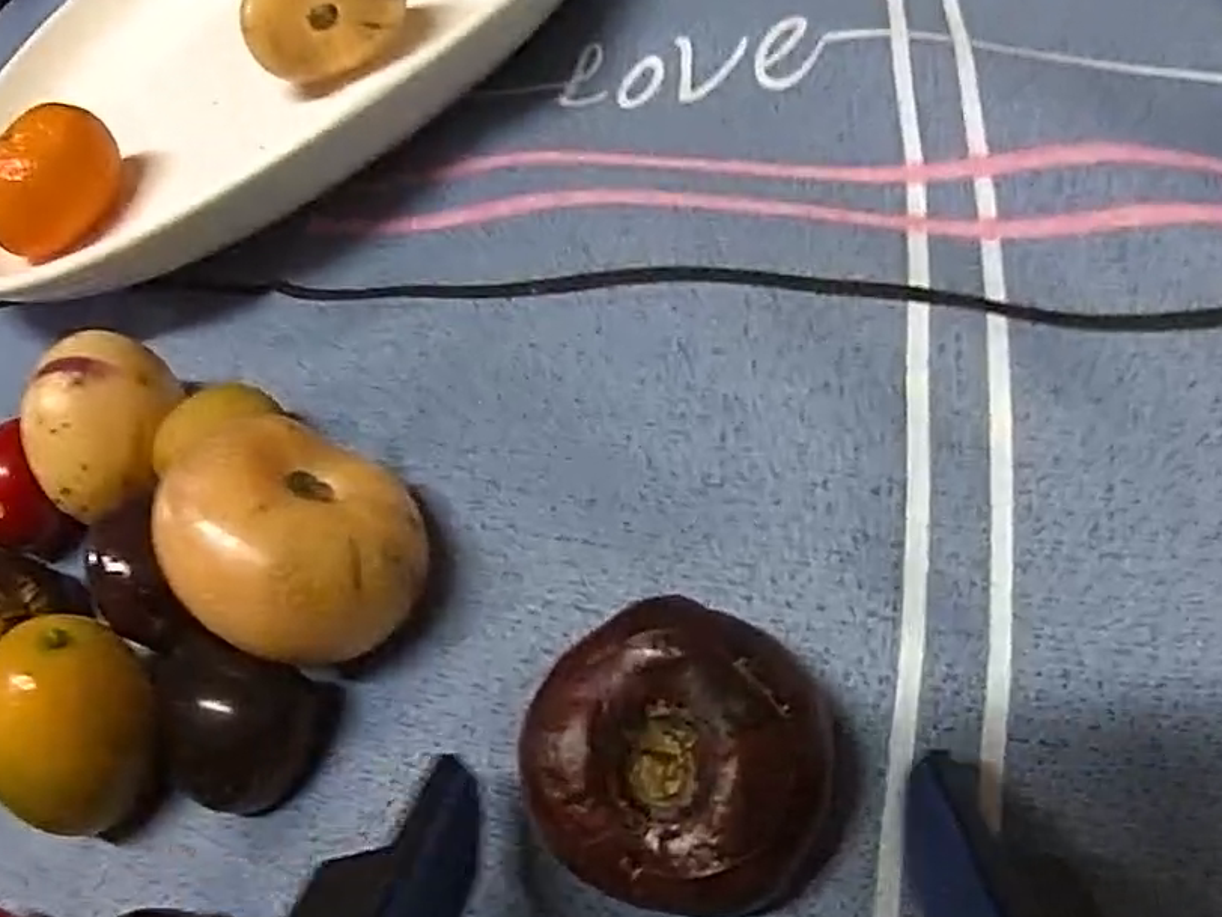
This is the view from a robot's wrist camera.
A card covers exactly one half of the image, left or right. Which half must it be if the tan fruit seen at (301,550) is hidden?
left

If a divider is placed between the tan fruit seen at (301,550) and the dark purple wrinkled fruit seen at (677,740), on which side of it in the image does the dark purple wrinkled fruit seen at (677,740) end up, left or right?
right

